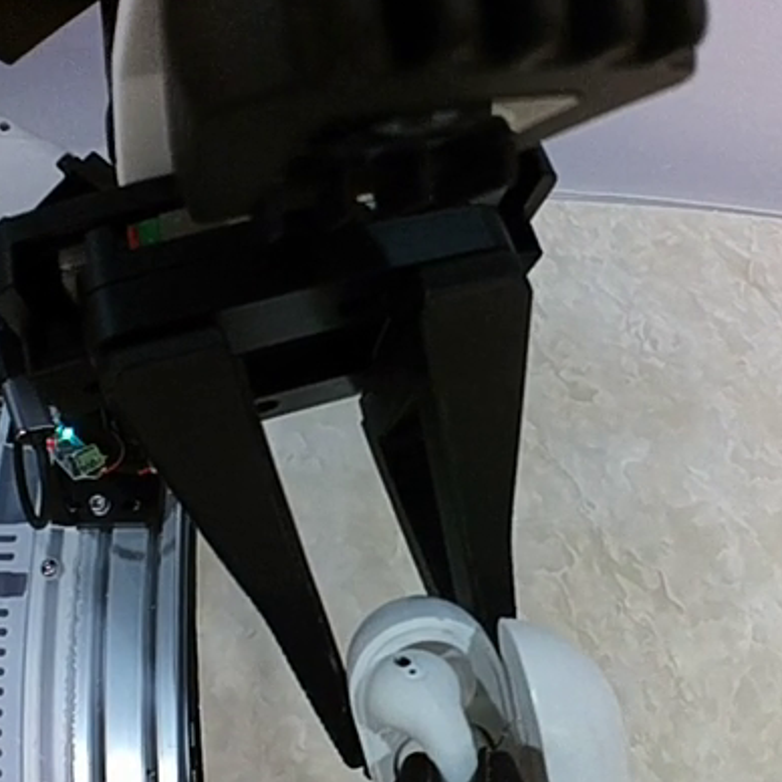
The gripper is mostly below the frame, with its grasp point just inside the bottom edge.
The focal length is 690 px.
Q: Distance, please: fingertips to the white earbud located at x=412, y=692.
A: 1.8cm
